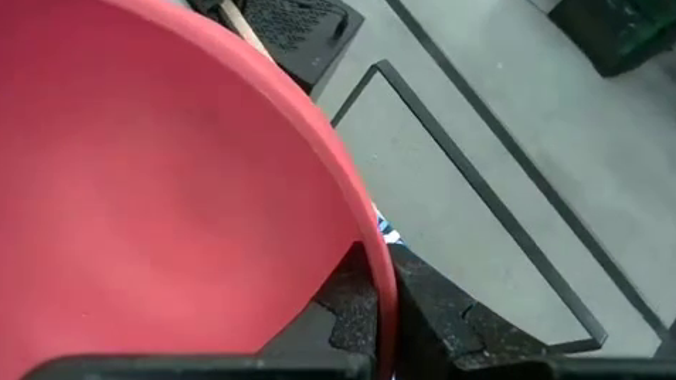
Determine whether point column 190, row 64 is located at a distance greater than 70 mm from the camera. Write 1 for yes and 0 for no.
1
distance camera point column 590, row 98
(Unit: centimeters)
Looks like 215.6 cm.
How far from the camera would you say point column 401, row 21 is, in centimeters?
Maybe 189.3 cm.
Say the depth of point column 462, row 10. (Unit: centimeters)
About 208.4 cm.
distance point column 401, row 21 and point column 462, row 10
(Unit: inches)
Roughly 15.2 in.
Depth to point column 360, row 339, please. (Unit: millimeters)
It's roughly 62 mm from the lens.
